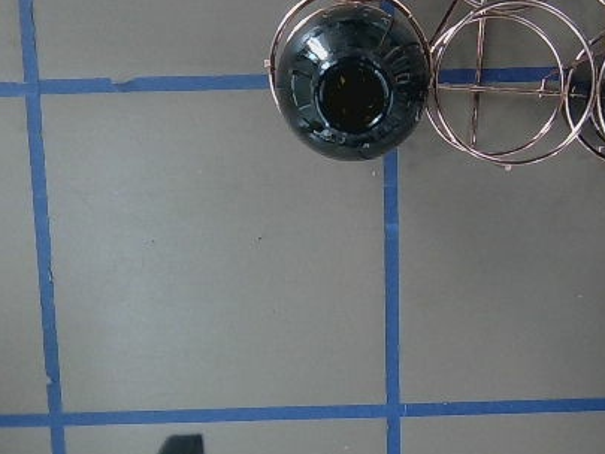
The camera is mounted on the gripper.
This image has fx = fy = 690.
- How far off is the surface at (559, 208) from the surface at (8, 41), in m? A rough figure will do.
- 0.40 m
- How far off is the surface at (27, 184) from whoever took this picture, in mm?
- 501 mm
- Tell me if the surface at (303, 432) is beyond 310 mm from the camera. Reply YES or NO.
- YES
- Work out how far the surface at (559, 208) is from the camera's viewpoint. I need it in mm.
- 473 mm
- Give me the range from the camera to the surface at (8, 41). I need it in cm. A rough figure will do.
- 48 cm
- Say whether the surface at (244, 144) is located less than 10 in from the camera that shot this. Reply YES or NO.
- NO
